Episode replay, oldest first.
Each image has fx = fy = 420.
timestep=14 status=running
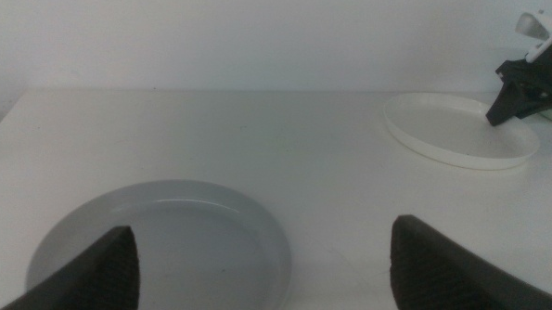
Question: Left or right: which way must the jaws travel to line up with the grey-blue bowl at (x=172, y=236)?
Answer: left

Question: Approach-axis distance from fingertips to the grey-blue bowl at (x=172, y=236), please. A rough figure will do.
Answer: 20 cm

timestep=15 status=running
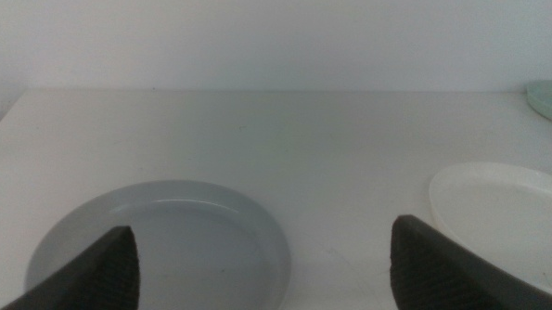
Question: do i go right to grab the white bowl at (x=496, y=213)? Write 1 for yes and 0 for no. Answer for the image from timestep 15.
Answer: 1

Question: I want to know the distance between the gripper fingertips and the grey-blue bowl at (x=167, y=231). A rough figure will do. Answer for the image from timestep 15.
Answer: 25 cm

